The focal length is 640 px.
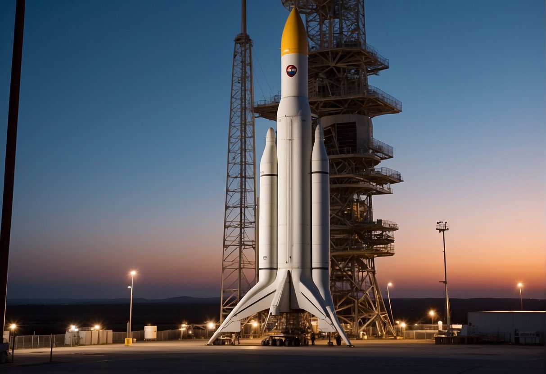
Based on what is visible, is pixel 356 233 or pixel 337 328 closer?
pixel 337 328

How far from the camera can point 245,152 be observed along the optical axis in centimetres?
6731

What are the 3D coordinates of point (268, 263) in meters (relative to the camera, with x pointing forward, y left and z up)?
(43.75, 0.34, -5.27)

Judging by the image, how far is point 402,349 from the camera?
38438 mm

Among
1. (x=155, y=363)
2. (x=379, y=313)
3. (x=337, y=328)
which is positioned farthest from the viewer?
(x=379, y=313)

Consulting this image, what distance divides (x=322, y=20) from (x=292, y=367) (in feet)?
150

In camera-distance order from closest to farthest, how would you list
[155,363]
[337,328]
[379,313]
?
[155,363], [337,328], [379,313]

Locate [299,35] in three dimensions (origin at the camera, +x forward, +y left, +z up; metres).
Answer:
(45.72, -1.91, 10.87)

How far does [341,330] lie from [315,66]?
102 ft

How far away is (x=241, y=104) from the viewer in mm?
67688

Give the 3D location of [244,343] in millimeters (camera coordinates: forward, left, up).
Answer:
(47750, 2125, -11721)

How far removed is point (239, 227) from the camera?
66.8 m

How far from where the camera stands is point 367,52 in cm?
6134

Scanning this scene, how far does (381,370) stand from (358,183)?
123 feet

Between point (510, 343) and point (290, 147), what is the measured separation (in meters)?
23.6

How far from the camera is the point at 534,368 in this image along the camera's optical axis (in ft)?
82.6

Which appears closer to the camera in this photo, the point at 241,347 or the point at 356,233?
the point at 241,347

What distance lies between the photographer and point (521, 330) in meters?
50.1

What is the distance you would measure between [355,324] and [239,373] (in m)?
38.5

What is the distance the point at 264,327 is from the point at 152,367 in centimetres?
2310

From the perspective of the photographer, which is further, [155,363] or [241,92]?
[241,92]

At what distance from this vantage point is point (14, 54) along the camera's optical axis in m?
31.2

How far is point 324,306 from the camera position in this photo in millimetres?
40344
